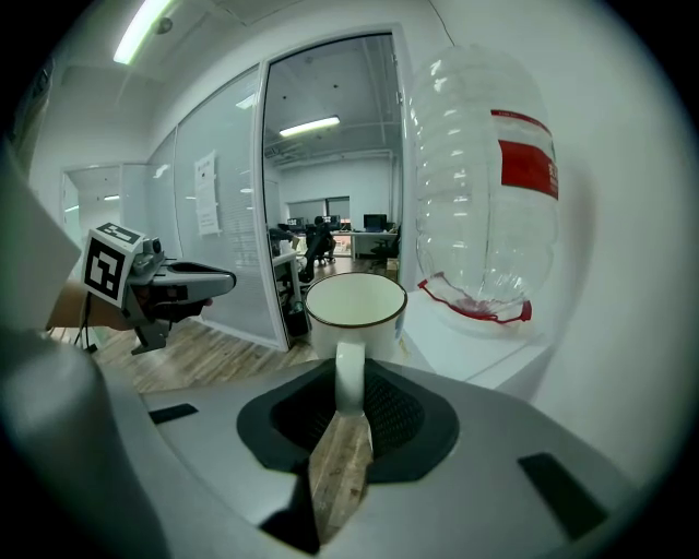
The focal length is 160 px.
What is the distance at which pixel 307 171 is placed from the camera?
4.167 meters

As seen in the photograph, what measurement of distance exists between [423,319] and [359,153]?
15.157ft

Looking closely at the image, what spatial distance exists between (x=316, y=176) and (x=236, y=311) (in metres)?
4.265

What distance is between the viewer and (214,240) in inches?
44.43

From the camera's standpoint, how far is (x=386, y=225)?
4.055m

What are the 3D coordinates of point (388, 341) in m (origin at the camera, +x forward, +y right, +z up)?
(0.107, 0.026, -0.043)

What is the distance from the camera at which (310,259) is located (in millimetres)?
2139

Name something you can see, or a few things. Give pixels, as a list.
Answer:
- cup (356,307)

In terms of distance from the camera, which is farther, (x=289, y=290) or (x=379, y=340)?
(x=289, y=290)

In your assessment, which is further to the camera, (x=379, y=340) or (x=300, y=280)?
(x=300, y=280)

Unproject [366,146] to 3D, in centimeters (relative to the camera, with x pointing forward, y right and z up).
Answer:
(347.6, 39.9, 329.3)

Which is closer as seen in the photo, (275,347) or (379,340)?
(379,340)

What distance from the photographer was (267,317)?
4.132 ft

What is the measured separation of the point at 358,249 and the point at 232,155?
3709 mm

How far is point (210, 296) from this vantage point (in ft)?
0.564

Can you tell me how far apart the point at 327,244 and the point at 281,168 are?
2884 millimetres

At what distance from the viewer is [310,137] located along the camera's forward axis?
309.1 cm

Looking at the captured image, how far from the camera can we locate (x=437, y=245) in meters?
0.259
